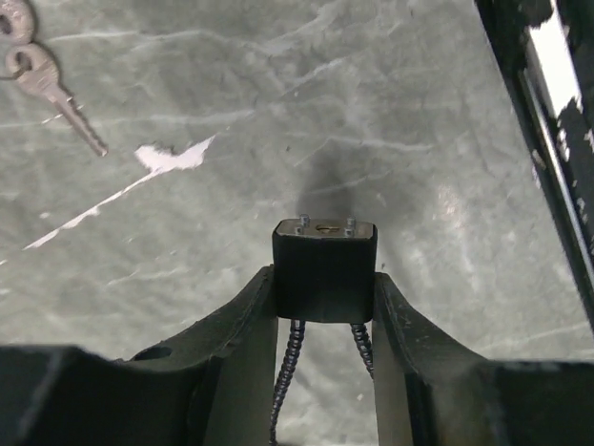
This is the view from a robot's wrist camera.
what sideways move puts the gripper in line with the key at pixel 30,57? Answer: I need to move sideways to line up with the key at pixel 30,57, and the move is 109 mm to the left.
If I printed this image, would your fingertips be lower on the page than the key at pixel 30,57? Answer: Yes.
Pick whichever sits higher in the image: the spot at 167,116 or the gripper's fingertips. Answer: The spot at 167,116 is higher in the image.
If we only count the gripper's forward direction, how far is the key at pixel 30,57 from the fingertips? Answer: Only counting the approach direction, the key at pixel 30,57 is forward of the fingertip plane by 60 mm.
